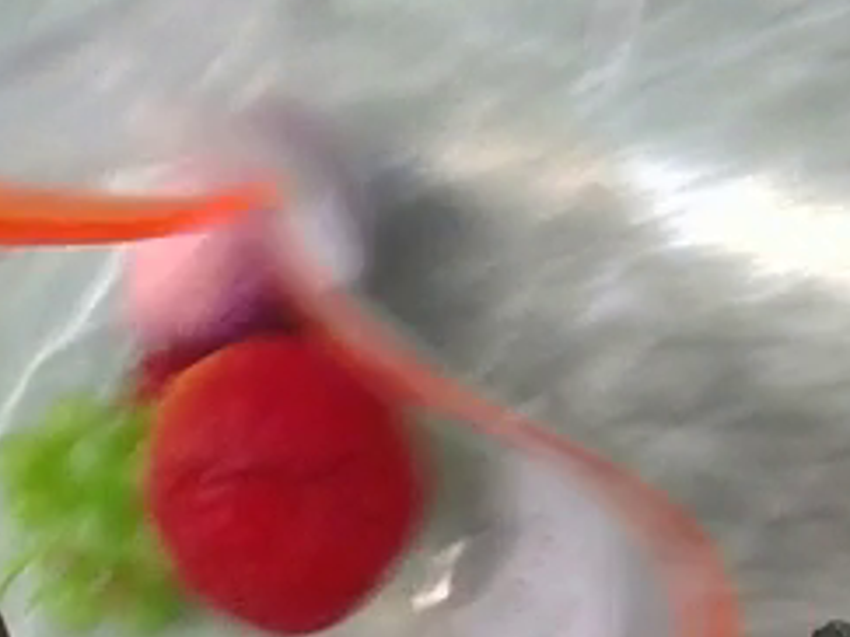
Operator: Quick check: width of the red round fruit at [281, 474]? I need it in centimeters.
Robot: 6.5
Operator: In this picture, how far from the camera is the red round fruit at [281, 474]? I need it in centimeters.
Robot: 29.7
